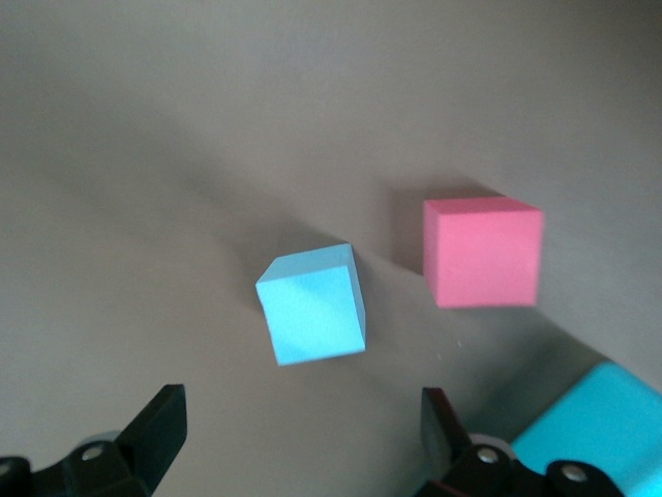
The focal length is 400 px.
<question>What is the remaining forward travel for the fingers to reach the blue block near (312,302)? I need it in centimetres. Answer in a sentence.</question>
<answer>The remaining forward travel before the fingers are even with the blue block near (312,302) is 8.9 cm.</answer>
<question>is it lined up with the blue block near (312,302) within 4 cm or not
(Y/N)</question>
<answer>Y</answer>
